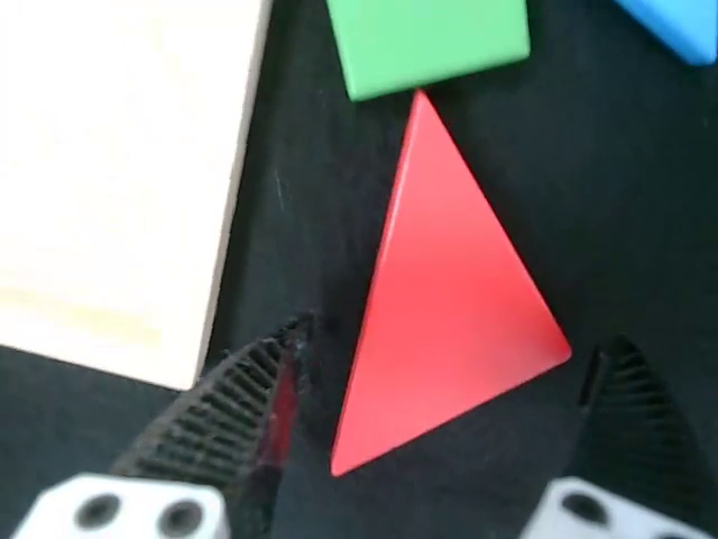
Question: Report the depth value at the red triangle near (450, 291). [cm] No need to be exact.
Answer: Roughly 11 centimeters.

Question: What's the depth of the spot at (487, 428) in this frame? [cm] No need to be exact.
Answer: It's 14 centimeters away.

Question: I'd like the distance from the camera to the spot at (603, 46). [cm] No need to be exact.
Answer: Estimated at 11 centimeters.

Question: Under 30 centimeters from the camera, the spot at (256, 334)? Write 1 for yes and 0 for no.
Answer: 1

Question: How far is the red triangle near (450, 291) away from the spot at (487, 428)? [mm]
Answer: Best guess: 45 millimeters.

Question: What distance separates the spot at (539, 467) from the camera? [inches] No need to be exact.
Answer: 5 inches, roughly.

